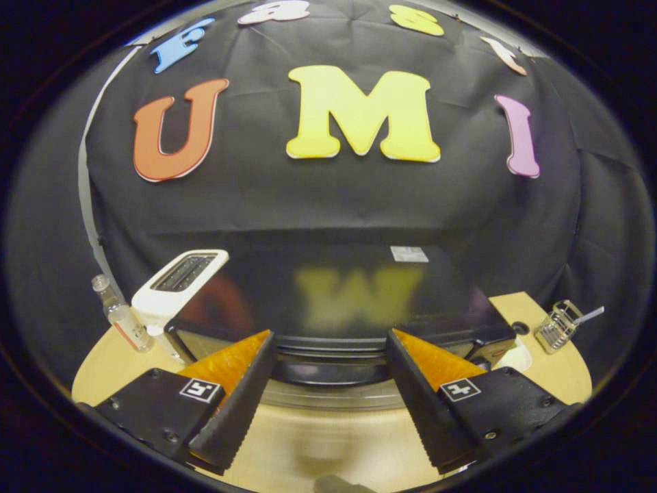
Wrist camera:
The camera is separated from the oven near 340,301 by 20.6 cm.
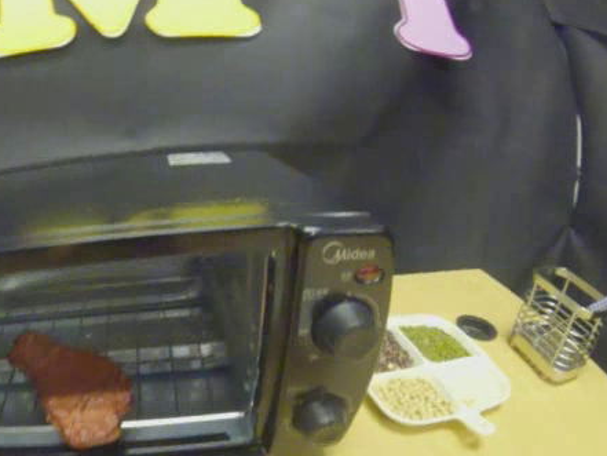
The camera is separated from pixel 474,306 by 54.8 cm.
